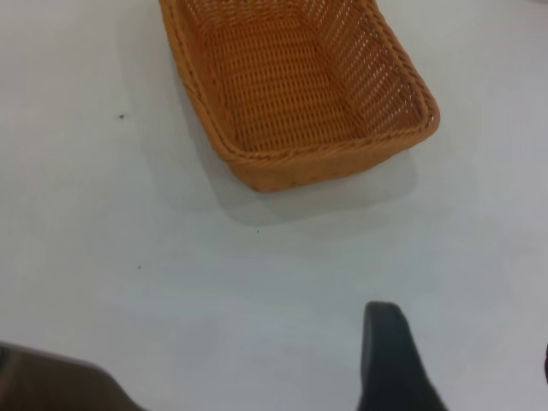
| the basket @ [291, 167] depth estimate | 40.9 centimeters |
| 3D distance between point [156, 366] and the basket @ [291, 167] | 18.7 centimeters |
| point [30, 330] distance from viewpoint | 41.3 centimeters |
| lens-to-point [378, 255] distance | 46.5 centimeters |
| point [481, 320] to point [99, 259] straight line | 32.7 centimeters |
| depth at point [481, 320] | 44.2 centimeters |
